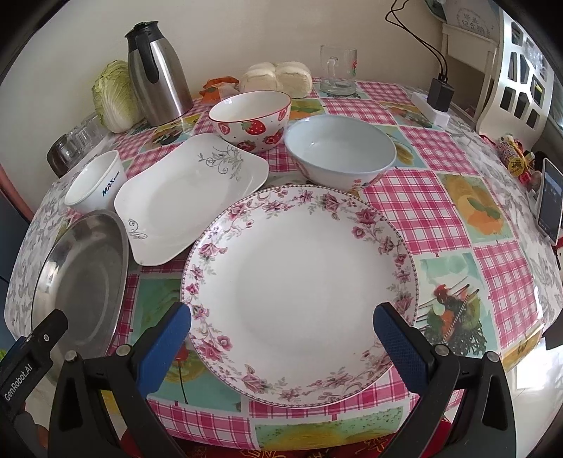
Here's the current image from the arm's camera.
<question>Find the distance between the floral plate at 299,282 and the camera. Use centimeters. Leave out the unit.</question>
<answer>17.2</answer>
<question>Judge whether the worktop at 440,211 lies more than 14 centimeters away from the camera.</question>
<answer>yes</answer>
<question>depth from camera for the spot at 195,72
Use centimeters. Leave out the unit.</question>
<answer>44.8</answer>
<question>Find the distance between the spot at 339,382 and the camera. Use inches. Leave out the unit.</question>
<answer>4.7</answer>
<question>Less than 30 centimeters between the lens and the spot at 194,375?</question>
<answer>yes</answer>
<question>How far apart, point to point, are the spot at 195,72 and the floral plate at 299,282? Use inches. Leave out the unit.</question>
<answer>25.7</answer>
